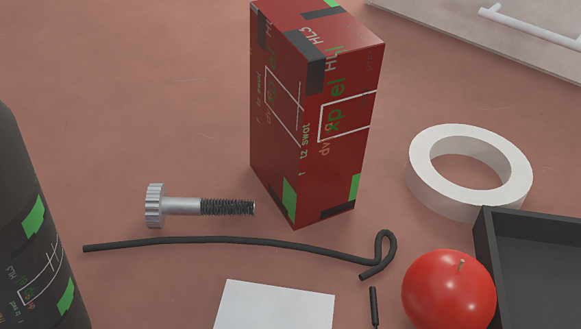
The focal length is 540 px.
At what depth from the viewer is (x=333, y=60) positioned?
36.0 centimetres

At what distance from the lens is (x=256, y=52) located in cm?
42.4

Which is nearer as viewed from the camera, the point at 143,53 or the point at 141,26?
the point at 143,53

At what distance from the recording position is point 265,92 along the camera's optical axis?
1.415 feet

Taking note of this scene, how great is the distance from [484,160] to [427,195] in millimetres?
95

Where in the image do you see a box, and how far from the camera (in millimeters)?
(310,104), 376 millimeters

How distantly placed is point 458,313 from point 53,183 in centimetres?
36.3

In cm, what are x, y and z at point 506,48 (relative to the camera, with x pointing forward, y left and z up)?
(67.8, -27.1, 14.6)

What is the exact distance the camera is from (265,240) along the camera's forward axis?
1.471 ft

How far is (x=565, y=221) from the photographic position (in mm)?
446

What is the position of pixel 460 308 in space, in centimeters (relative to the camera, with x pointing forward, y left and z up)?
(35.6, -11.2, -9.5)

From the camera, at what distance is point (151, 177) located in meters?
0.50

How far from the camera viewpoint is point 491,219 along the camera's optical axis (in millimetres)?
443

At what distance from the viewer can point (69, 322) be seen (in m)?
0.34

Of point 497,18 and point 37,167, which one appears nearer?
point 37,167

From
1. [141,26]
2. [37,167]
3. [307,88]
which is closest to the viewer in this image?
[307,88]

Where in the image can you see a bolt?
(188, 206)

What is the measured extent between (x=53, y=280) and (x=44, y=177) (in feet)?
0.70

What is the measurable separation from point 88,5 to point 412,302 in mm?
607
